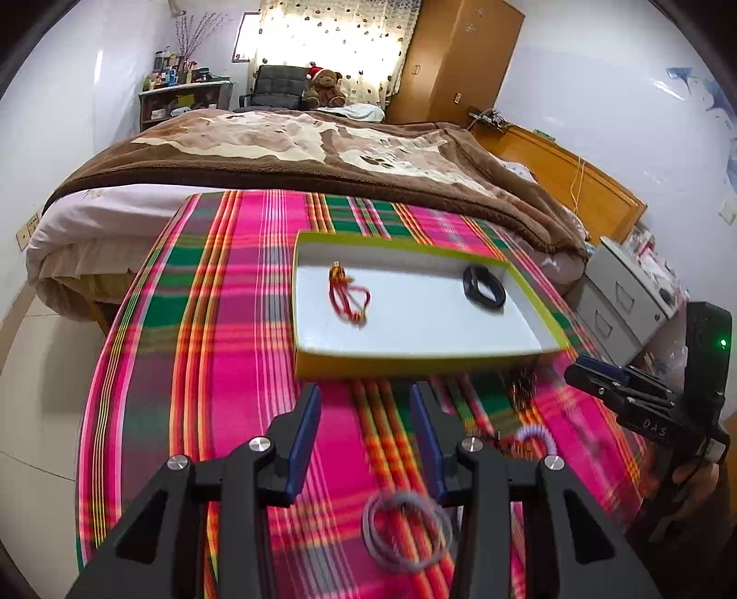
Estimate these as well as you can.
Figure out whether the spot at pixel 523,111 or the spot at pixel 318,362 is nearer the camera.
the spot at pixel 318,362
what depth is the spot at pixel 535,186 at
~0.916m
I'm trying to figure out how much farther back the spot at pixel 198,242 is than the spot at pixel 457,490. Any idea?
~0.208m
